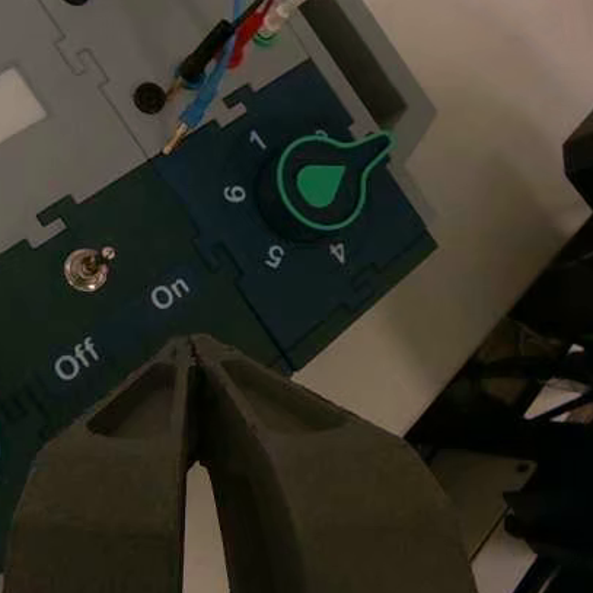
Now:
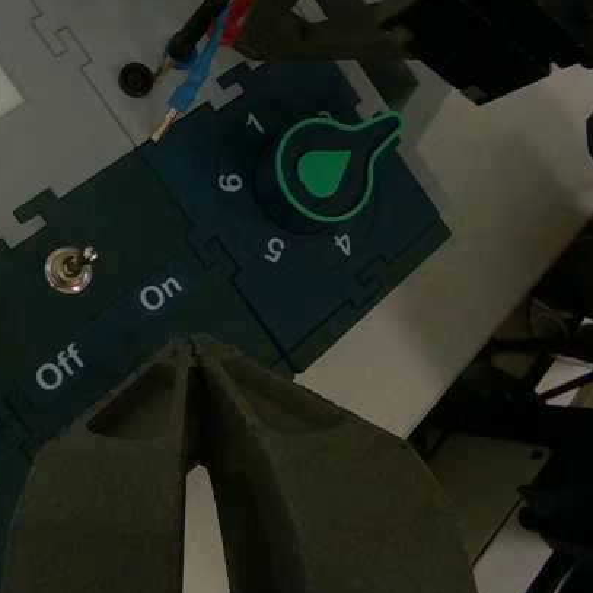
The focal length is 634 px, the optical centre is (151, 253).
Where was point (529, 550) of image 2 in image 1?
[515, 556]
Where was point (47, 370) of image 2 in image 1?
[65, 362]
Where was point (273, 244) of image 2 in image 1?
[273, 250]
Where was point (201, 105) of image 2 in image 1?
[209, 122]
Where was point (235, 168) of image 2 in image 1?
[239, 180]
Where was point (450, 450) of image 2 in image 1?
[442, 462]
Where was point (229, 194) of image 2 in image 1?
[233, 204]
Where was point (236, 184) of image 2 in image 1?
[240, 195]
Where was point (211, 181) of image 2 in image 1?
[218, 192]
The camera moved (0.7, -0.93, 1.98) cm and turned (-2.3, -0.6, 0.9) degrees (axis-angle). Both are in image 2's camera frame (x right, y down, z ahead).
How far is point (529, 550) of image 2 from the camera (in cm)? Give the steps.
In image 1: (515, 556)
Lens distortion: small
Corrected for the turn = (515, 556) rotated by (2.3, 0.6, -0.9) degrees = (522, 521)
Parallax in y = 521 − 550 = -29 px
Pixels from centre = 521 − 253 = 268 px
Depth = (focal length × move down − pixels from centre × move ahead) / parallax = (634 × (-0.93) − 268 × 1.98) / (-29) = (-589.62 − 530.64) / (-29) = -1120.26 / (-29) = 38.6 cm
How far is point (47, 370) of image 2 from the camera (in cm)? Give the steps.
In image 1: (65, 362)
Lens distortion: small
Corrected for the turn = (65, 362) rotated by (2.3, 0.6, -0.9) degrees = (74, 337)
Parallax in y = 337 − 370 = -33 px
Pixels from centre = 337 − 253 = 84 px
Depth = (focal length × move down − pixels from centre × move ahead) / parallax = (634 × (-0.93) − 84 × 1.98) / (-33) = (-589.62 − 166.32) / (-33) = -755.94 / (-33) = 22.9 cm
